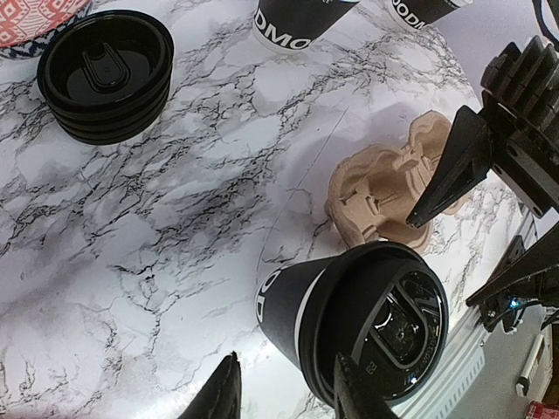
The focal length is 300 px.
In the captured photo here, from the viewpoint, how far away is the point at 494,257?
0.374m

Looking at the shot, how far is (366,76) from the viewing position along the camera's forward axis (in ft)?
0.995

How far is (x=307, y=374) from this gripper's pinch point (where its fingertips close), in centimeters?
2.5

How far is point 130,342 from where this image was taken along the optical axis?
0.175 metres

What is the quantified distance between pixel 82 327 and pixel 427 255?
0.333 metres

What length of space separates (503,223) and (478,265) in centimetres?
12.1

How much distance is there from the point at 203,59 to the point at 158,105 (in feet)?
0.279

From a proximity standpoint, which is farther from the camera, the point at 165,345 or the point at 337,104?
the point at 337,104

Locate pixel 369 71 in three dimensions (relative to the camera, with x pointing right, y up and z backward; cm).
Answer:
(9.8, 16.8, -30.7)

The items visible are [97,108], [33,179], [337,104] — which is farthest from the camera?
[337,104]

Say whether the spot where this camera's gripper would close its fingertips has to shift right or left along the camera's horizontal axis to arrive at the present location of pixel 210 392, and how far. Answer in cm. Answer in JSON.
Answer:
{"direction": "left", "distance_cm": 2.1}

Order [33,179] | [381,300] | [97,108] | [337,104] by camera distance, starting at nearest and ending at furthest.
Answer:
[381,300] < [97,108] < [33,179] < [337,104]

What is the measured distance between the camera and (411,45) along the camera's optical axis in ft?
1.185

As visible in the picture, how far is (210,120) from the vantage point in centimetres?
22.2

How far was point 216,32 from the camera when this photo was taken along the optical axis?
0.234 m

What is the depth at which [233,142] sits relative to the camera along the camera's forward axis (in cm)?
22.7

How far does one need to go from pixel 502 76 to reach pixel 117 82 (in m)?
0.199

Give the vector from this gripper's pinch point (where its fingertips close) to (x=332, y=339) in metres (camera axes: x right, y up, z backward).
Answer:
(0.018, 0.004, -0.017)

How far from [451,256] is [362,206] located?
154 millimetres

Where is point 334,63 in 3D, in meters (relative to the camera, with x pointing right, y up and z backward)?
(0.053, 0.164, -0.286)

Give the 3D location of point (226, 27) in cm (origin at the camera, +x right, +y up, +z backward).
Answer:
(-5.6, 18.0, -24.0)

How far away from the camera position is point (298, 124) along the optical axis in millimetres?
255

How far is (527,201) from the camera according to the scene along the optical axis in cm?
14.8

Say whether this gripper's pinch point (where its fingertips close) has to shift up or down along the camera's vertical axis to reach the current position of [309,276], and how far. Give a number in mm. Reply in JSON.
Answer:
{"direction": "up", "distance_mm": 24}

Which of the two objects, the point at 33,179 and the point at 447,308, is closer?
the point at 447,308

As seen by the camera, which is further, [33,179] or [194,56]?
[194,56]

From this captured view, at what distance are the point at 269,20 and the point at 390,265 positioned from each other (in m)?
0.225
